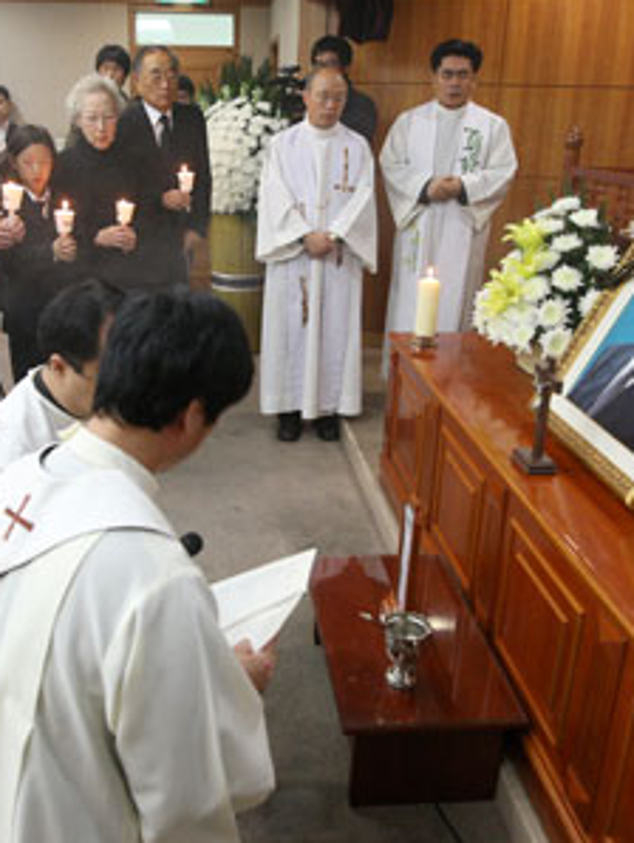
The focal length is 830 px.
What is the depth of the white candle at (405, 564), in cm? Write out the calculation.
Edges: (410, 503), (400, 611)
Actual size ≈ 23.8 cm
Size in the image = √((410 − 400)² + (611 − 503)²) = 108 px
Depth = focal length × actual size ÷ size in the image = 830 × 23.8 ÷ 108 = 182.9 cm
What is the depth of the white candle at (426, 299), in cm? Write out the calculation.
Edges: (429, 266), (424, 340)
Actual size ≈ 25.2 cm
Size in the image = √((429 − 424)² + (340 − 266)²) = 74 px
Depth = focal length × actual size ÷ size in the image = 830 × 25.2 ÷ 74 = 282.6 cm
